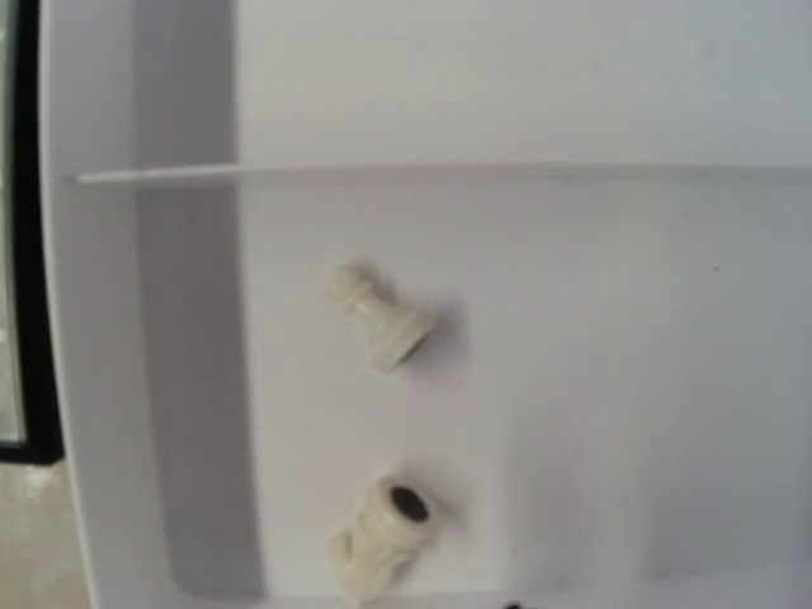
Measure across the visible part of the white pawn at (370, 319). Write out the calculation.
Real size ≈ 2.3 cm
Opposite edges: (328, 290), (414, 350)
Size in the image = √((414 − 328)² + (350 − 290)²) = 105 px
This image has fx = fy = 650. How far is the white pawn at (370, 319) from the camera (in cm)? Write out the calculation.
Distance from the camera = focal length × real size / size in the image = 650 × 2.3 / 105 = 14.2 cm
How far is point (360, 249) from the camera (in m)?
0.14
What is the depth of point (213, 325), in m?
0.14
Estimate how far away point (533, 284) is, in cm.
13.9
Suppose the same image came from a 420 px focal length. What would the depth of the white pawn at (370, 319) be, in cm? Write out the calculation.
Distance from the camera = focal length × real size / size in the image = 420 × 2.3 / 105 = 9.2 cm
